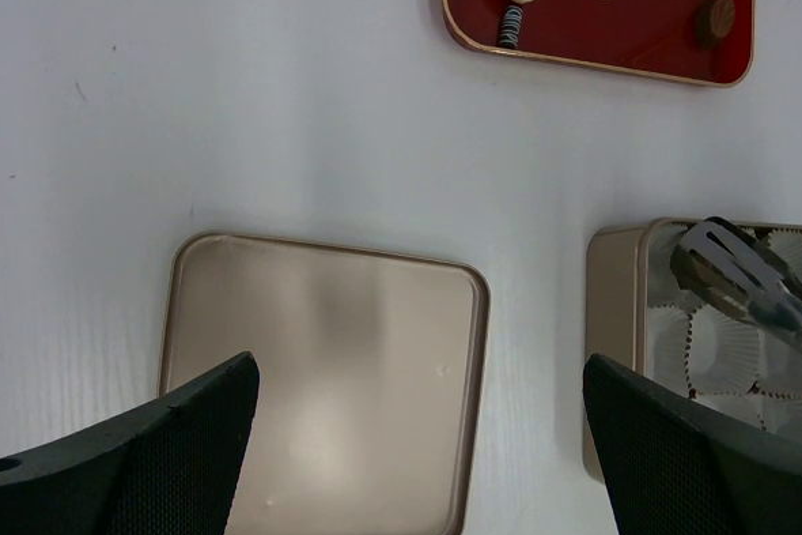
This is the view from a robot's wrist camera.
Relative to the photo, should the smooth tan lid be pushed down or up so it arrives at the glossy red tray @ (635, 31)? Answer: up
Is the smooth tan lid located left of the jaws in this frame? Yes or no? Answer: yes
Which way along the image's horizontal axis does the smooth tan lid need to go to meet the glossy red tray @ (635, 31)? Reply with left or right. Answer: right
